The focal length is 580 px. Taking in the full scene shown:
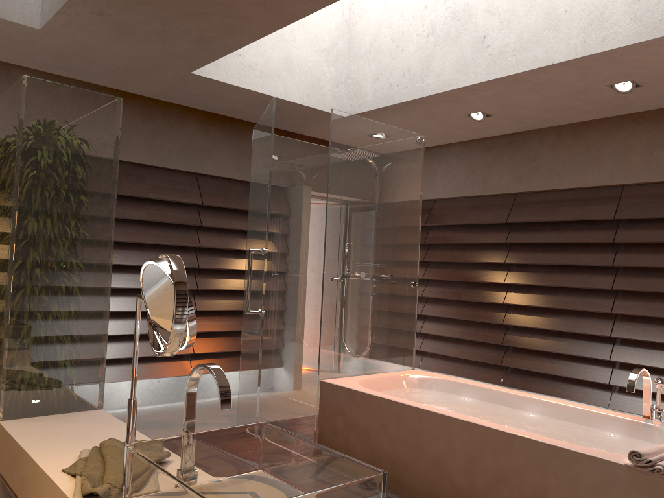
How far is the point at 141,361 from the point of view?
4847mm

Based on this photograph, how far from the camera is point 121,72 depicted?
4.07m

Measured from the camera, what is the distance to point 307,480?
1.23 m

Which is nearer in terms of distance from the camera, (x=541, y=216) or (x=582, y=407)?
(x=582, y=407)

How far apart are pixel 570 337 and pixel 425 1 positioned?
2997mm

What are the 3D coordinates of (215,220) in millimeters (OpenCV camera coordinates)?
(-1063, -258, 5250)

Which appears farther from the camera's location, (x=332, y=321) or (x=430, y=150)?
(x=430, y=150)

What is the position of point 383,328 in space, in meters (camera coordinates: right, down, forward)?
(0.35, 0.54, 3.94)

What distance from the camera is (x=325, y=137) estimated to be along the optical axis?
18.7 ft

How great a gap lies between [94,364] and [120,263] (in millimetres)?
2634

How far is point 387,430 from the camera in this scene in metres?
3.11

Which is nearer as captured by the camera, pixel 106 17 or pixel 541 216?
pixel 106 17

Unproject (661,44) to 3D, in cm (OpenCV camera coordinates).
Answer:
(179, -111, 313)

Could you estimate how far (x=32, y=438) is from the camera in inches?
71.1

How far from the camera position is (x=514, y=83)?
3.87m

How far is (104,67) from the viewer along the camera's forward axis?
3.96m

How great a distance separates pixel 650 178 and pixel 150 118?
161 inches

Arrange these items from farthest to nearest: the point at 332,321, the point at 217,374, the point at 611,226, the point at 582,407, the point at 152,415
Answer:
the point at 611,226
the point at 152,415
the point at 332,321
the point at 582,407
the point at 217,374

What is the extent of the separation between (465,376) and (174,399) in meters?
2.76

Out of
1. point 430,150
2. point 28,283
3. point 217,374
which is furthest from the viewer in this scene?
point 430,150

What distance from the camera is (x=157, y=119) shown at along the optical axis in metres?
4.94

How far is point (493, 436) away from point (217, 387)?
1812 millimetres

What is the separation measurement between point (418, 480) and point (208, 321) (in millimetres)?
2830
